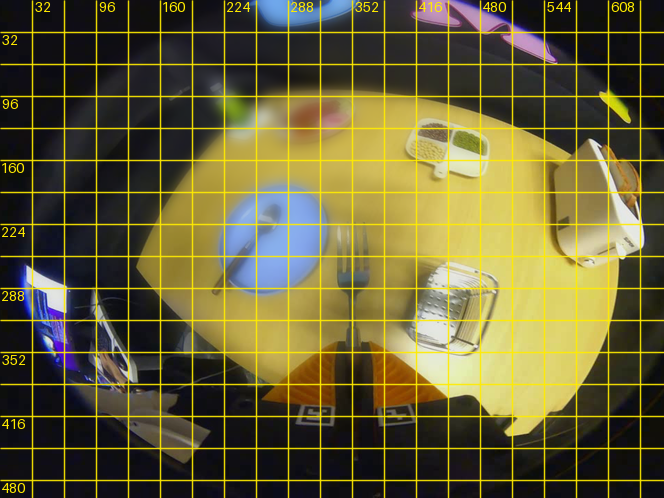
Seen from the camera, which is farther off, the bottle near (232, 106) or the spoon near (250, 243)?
The bottle
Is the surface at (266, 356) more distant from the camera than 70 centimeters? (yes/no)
No
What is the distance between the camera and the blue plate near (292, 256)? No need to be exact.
37 centimeters
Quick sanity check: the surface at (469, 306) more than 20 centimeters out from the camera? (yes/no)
Yes
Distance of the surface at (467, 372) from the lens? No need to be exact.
23 centimeters
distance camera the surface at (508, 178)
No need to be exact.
31 centimeters
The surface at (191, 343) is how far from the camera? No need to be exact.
114 centimeters
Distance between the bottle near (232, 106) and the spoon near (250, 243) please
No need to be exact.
46 centimeters
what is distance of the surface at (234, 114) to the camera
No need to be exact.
48 centimeters
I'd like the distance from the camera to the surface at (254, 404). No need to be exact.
6 centimeters
